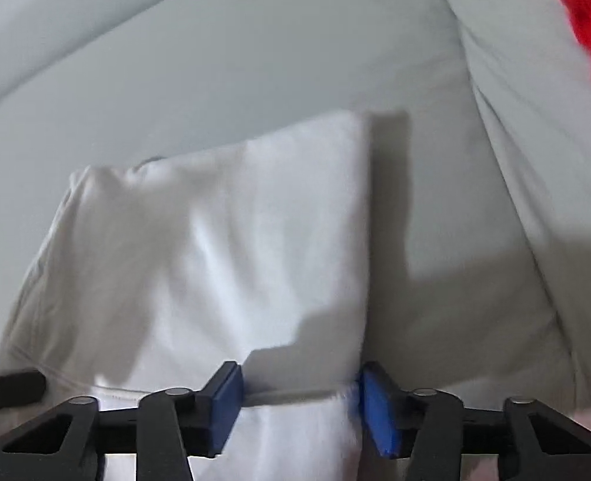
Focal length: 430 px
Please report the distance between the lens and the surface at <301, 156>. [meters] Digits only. 0.204
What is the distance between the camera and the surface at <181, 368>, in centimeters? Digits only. 17.7
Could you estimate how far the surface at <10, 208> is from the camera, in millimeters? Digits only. 395
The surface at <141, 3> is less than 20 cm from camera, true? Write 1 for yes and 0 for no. 0
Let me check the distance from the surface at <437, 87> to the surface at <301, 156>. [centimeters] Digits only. 10.4
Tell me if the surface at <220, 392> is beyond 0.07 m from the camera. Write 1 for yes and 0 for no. 1
